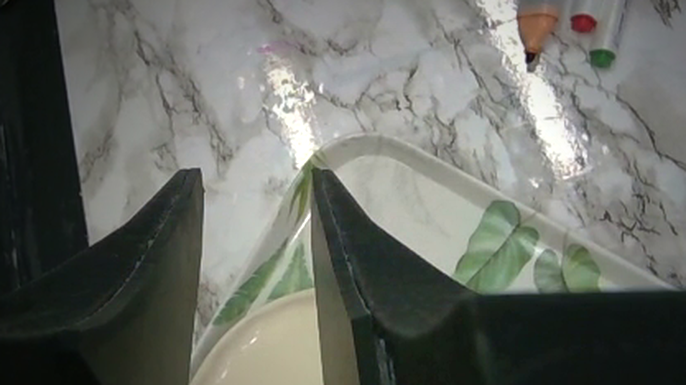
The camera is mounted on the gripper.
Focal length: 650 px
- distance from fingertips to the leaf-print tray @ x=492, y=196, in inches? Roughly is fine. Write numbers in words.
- Nine inches
